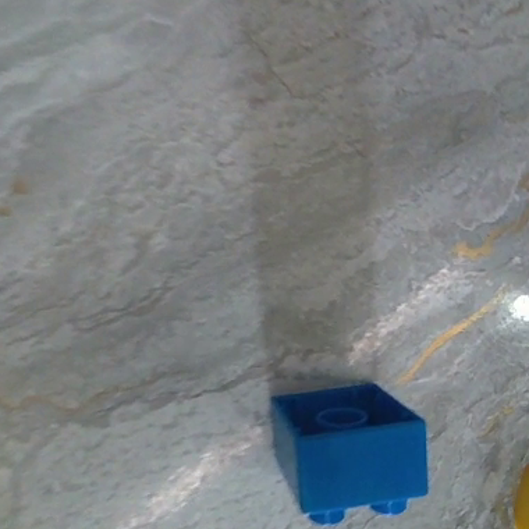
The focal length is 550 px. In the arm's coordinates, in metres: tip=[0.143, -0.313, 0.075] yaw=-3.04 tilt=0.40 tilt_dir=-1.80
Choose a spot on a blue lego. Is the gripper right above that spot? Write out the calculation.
Blue lego: pixel (350, 448)
Where the gripper would land: (210, 404)
Error right in the image ≈ 0.030 m
Error up in the image ≈ -0.003 m
Image right, in the arm's axes = (cos(yaw), sin(yaw)) = (cos(-3.04), sin(-3.04)) = (-0.995, -0.101)
Image up, in the arm's axes = (-sin(yaw), cos(yaw)) = (0.101, -0.995)
Move = error right × image right + error up × image up = 0.030 × (-0.995, -0.101) + (-0.003) × (0.101, -0.995) = (-0.030, 0.000) m
New position = tip + move = (0.143, -0.313) + (-0.030, 0.000) = (0.113, -0.313) m
Length of the move = √((-0.030)² + 0.000²) = 0.030 m
Lined up (within 0.02 m)? 0.030 ≥ 0.02, so no
